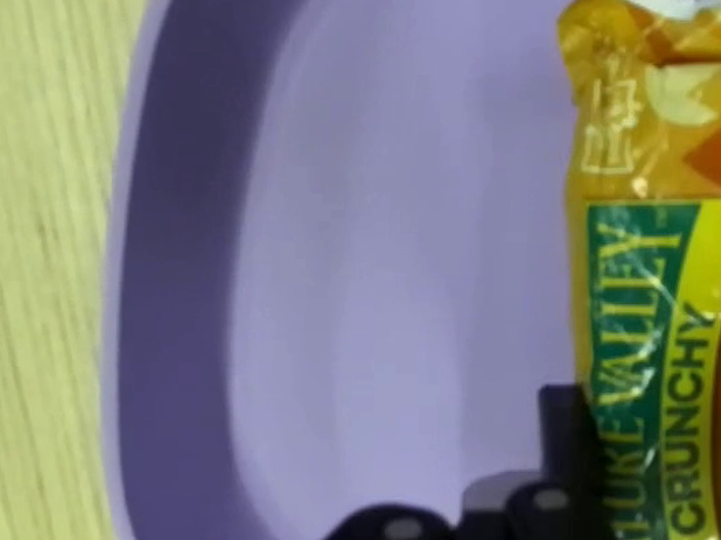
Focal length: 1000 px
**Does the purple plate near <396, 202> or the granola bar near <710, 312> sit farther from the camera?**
purple plate

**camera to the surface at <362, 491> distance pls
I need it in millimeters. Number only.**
217

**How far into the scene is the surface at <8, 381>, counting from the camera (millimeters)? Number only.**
226

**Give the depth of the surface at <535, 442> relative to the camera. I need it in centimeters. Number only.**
20.8

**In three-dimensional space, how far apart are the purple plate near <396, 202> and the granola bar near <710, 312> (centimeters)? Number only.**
7.9

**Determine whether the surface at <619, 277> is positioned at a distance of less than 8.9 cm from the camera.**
No

